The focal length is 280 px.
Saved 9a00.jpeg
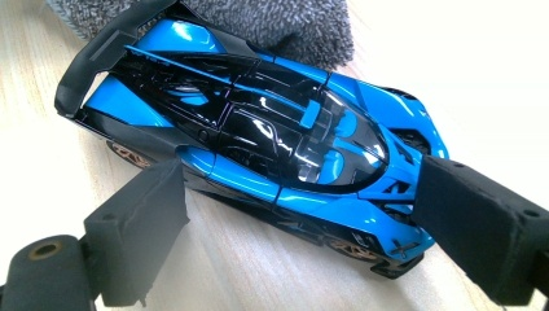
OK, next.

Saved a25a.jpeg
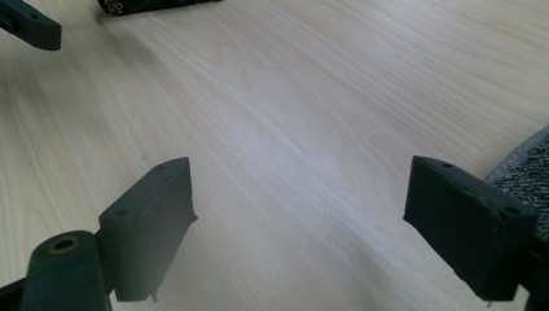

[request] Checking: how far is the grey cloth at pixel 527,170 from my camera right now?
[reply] about 134 millimeters
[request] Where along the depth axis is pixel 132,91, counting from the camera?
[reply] about 226 millimeters
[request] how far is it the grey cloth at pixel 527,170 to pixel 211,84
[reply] about 199 millimeters
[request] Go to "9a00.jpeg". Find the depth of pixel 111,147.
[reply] about 111 millimeters
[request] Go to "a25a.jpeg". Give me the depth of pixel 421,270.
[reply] about 135 millimeters
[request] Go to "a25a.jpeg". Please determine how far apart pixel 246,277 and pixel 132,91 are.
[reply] about 173 millimeters
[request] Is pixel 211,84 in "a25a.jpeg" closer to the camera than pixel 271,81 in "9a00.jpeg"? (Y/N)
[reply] N
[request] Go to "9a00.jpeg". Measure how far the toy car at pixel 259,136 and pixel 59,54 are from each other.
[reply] about 129 millimeters
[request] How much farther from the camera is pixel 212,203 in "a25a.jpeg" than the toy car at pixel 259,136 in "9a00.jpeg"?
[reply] 76 millimeters
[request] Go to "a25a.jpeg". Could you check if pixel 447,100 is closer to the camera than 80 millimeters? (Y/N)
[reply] N
